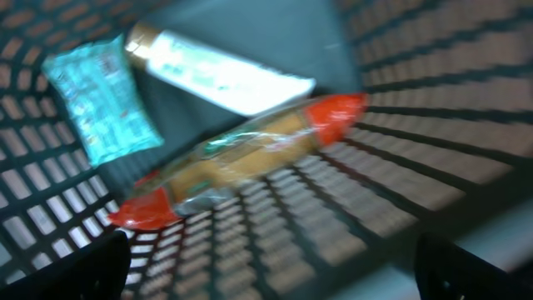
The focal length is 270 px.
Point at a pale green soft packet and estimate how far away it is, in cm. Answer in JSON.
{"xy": [87, 72], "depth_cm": 29.5}
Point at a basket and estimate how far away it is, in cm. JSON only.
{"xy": [426, 170], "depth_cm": 19.3}
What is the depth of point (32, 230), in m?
0.230
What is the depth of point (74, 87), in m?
0.296
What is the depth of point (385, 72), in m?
0.307
